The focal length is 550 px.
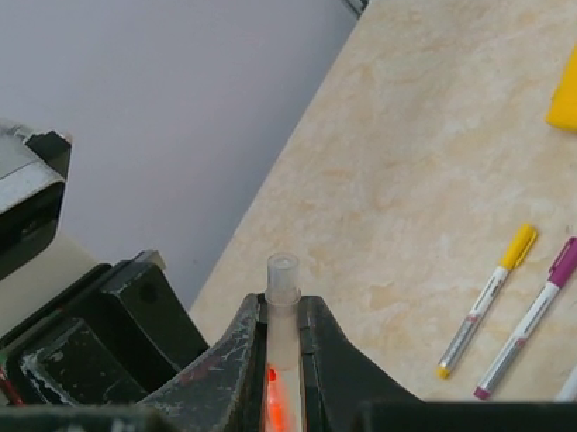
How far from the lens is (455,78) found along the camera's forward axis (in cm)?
62.1

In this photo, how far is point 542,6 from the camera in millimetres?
580

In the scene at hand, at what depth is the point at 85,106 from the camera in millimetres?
727

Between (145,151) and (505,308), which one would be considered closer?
(505,308)

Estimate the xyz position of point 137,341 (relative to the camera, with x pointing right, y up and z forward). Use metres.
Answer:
(-0.055, -0.046, 0.200)

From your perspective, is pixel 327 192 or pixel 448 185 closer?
pixel 448 185

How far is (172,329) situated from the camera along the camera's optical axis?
0.201m

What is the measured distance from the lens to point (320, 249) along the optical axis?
629 millimetres

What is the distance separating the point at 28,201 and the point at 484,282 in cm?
37.3

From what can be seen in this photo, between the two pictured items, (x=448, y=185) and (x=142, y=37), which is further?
(x=142, y=37)

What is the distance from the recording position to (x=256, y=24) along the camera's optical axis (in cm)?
85.2

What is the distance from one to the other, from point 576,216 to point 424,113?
24.8cm

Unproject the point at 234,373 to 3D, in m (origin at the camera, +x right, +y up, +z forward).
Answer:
(-0.009, -0.027, 0.094)

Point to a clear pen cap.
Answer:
(283, 284)

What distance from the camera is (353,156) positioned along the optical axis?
68.1cm

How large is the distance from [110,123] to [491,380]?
1.898 ft

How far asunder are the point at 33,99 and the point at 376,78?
43.9cm

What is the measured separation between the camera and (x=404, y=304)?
0.496 meters
